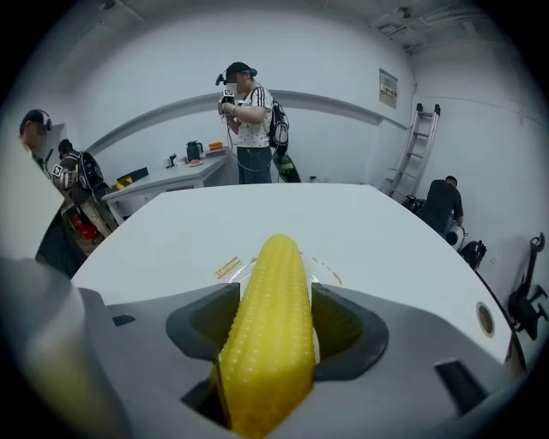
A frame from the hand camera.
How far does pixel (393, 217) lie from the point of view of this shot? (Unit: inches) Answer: Around 10.2 inches
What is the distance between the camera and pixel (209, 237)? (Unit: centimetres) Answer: Around 21.4 centimetres
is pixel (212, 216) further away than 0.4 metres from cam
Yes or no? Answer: No
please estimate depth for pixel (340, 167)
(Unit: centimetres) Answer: Around 170.2 centimetres
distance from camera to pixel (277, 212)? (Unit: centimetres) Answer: Around 27.6 centimetres
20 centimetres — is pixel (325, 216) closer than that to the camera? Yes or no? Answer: No
